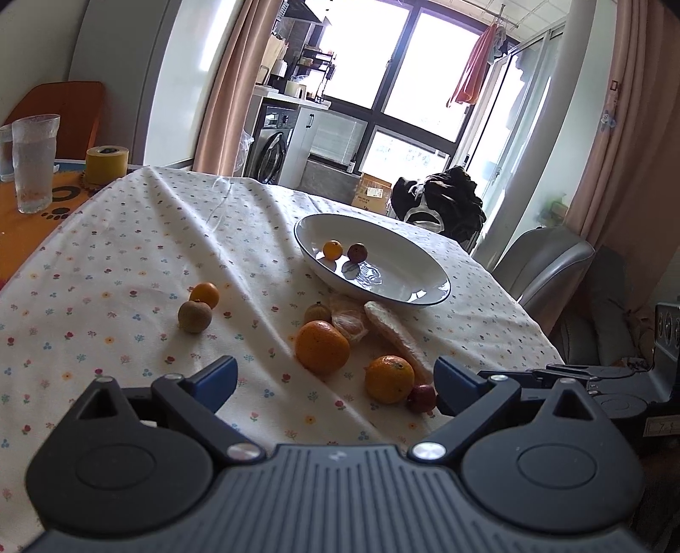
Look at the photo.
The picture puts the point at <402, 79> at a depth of 239.0 cm.
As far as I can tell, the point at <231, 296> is 27.8 cm from the camera.
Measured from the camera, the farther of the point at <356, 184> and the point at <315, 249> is the point at <356, 184>.
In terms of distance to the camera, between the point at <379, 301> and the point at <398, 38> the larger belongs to the point at <398, 38>.
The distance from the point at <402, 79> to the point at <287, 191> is 254.3 cm.
